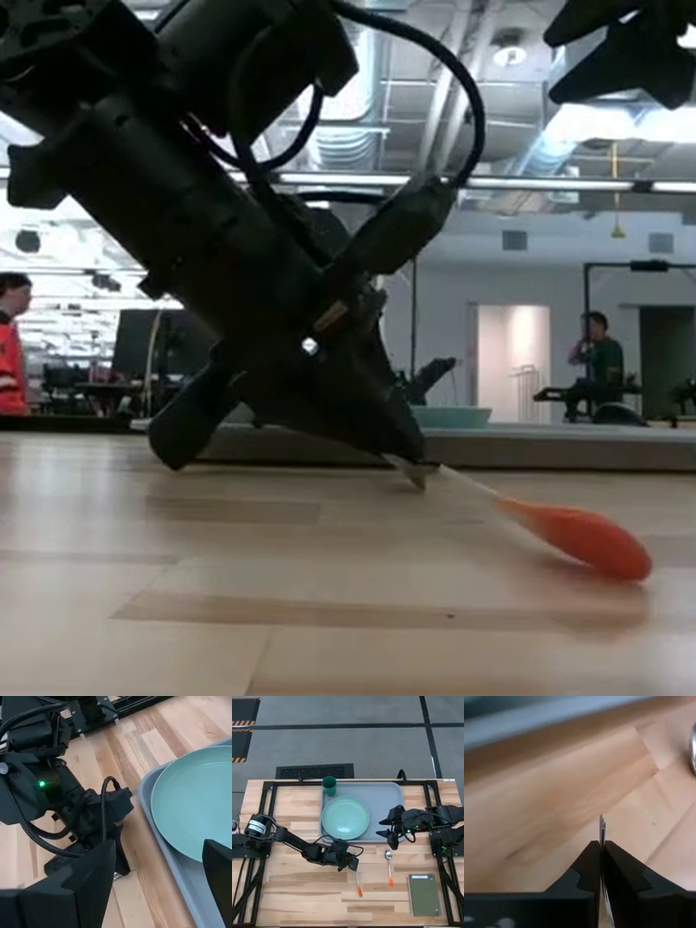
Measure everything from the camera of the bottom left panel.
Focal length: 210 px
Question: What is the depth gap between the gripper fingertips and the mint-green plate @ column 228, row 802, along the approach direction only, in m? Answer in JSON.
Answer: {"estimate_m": 0.278}

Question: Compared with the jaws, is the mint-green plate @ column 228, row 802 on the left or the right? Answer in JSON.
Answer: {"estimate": "right"}

